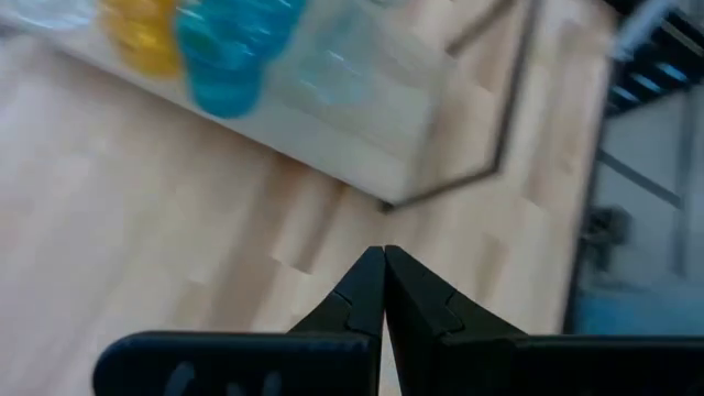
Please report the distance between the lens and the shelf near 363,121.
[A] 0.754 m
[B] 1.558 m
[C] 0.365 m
C
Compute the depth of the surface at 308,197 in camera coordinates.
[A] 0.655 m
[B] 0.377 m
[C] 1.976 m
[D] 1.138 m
B
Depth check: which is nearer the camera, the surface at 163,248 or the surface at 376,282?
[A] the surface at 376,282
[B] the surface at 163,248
A
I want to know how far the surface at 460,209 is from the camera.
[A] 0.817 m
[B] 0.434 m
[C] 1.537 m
B
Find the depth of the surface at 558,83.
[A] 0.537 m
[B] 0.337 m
A
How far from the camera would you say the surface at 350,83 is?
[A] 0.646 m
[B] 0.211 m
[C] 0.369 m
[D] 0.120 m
C
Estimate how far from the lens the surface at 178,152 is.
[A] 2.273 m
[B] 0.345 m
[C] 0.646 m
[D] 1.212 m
B
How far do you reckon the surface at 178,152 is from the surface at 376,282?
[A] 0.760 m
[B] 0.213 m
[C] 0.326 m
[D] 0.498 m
C
